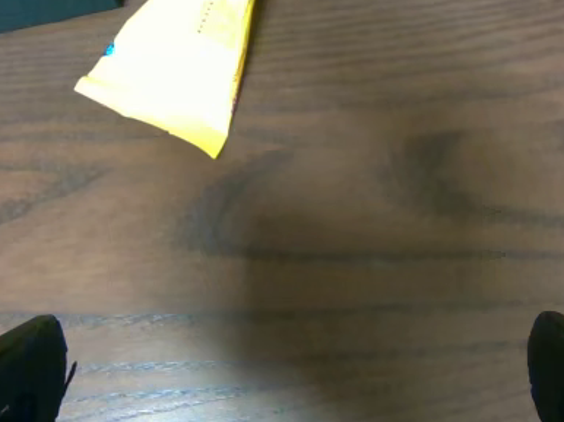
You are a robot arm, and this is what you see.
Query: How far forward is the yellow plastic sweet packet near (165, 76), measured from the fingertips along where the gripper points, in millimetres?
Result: To be level with the yellow plastic sweet packet near (165, 76), the gripper must still advance 131 mm.
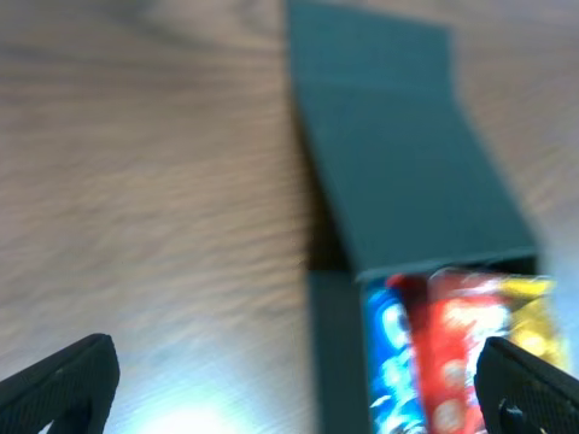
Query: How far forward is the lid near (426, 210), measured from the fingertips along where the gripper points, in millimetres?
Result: To be level with the lid near (426, 210), the gripper must still advance 211 mm.
